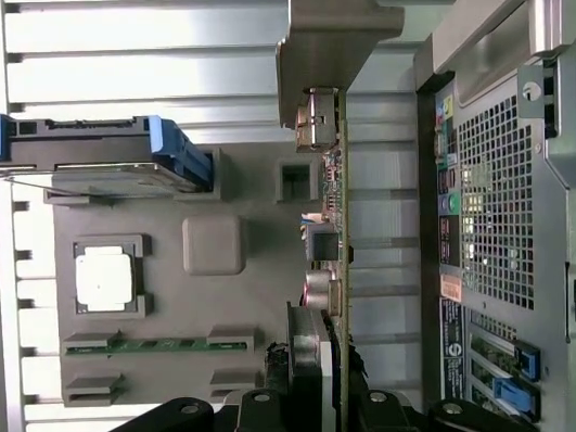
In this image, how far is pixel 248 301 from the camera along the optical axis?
0.346 metres

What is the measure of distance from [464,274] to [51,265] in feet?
1.054

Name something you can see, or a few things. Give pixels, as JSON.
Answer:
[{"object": "pale metal bracket", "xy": [327, 37]}]

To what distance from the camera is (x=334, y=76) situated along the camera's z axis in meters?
0.119

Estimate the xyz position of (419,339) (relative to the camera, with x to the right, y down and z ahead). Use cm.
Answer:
(10.9, 10.3, 35.0)

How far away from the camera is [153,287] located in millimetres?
344

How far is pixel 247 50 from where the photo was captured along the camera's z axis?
35.4 cm

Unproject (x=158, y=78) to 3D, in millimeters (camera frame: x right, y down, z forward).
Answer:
(-105, -112, 353)

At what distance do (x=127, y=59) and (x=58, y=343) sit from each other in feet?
0.790

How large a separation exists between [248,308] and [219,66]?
7.82 inches

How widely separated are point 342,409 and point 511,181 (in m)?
0.176

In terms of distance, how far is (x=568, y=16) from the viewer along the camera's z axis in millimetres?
188

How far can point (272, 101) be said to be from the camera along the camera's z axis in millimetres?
354

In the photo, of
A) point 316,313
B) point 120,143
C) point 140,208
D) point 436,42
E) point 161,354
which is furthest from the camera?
point 140,208

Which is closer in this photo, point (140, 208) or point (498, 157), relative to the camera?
point (498, 157)

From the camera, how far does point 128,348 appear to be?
321 millimetres

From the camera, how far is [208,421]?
0.097m

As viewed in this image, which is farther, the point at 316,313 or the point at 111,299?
the point at 111,299
